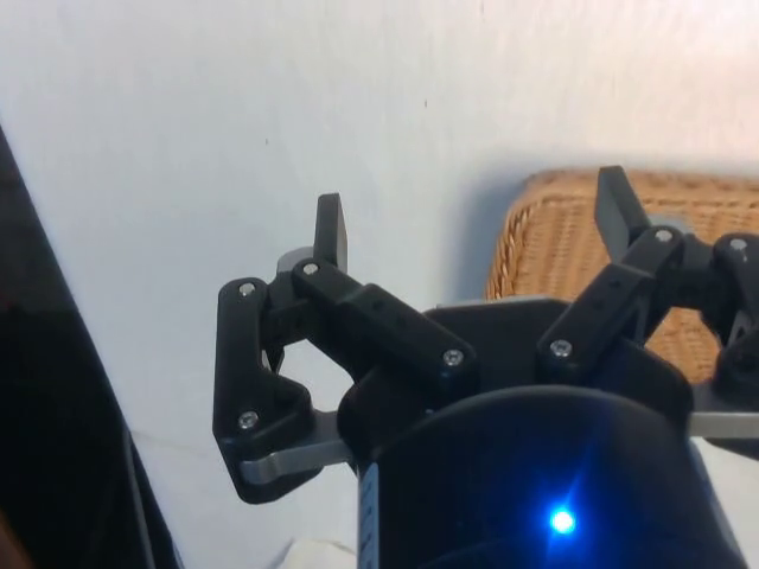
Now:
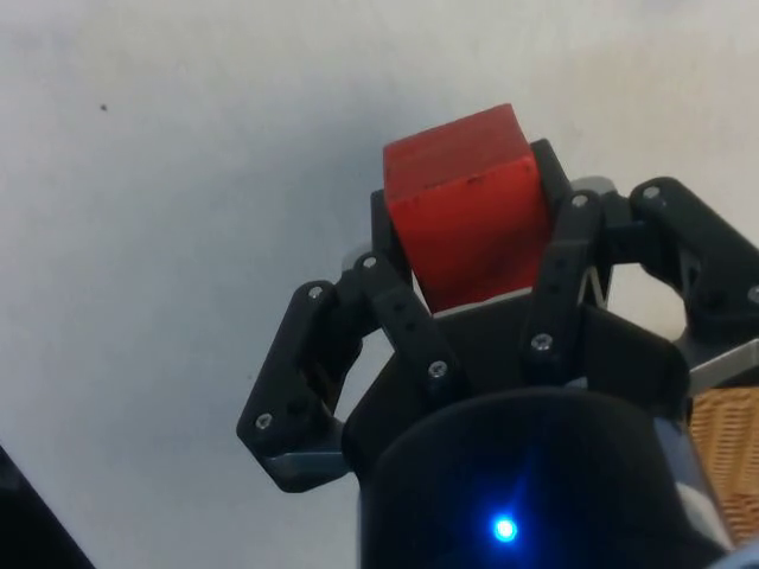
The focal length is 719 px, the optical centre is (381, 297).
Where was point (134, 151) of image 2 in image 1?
out of view
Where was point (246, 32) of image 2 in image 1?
out of view
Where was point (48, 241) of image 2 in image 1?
out of view
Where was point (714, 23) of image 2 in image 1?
out of view
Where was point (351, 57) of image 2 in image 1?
out of view
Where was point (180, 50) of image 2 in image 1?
out of view
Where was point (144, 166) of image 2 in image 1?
out of view
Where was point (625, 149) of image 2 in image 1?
out of view
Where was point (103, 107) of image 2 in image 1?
out of view
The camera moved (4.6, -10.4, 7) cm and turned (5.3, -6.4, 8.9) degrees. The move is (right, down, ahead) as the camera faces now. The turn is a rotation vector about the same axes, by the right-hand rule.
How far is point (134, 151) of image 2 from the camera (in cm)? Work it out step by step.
In image 1: out of view, so can't triangulate
Depth ≈ 36.6 cm
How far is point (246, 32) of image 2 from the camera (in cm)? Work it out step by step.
In image 1: out of view, so can't triangulate
Depth ≈ 33.4 cm
